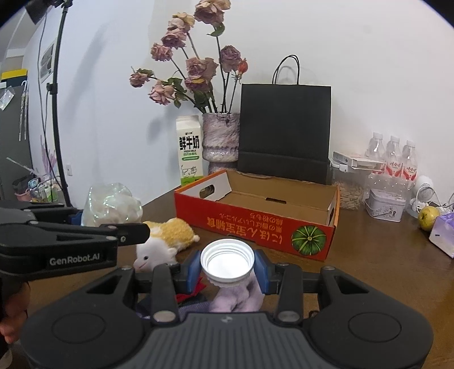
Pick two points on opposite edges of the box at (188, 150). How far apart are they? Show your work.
Actual size: about 7.0 cm
Edge pixels: (178, 151), (202, 149)
Size in the image = sqrt((202 - 178)^2 + (151 - 149)^2) = 24 px
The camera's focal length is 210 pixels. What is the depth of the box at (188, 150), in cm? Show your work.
Distance = focal length * actual size / size in the image = 210 * 7.0 / 24 = 61.2 cm
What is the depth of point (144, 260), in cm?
27.7
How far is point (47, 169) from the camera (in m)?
1.354
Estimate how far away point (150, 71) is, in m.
0.545
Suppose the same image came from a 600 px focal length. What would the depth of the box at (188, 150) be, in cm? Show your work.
Distance = focal length * actual size / size in the image = 600 * 7.0 / 24 = 175.0 cm
